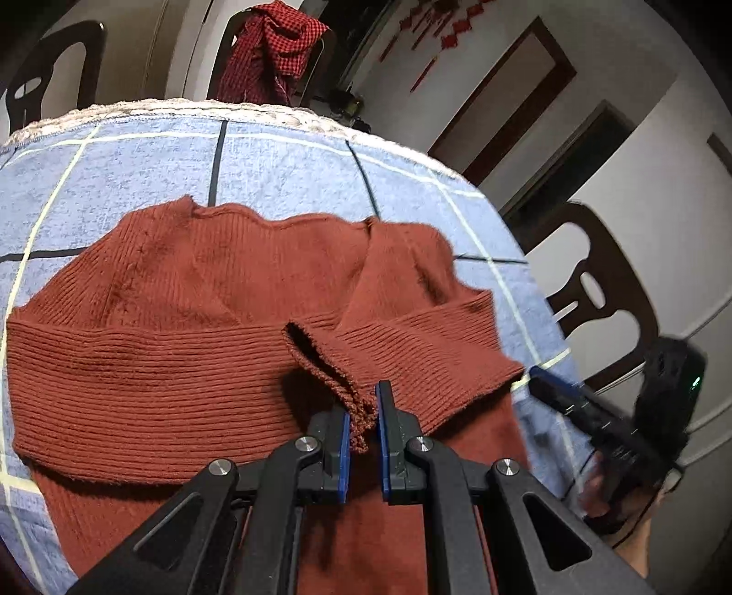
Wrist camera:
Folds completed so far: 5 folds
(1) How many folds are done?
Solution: 5 folds
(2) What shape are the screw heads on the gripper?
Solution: Round
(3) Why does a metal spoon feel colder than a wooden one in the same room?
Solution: Metal conducts heat away from your hand faster than wood does.
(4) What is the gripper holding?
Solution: The end of a sleeve
(5) Which is farther out, pixel [551, 444] or the sleeve cuff at [320, 362]?
Solution: pixel [551, 444]
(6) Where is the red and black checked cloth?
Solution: It is draped over a chair behind the table.
(7) What depth would a depth sensor at the camera report for the rust-red ribbed sweater at [183, 321]? Measure in centimeters. Round it. Leave out the unit.
Solution: 13
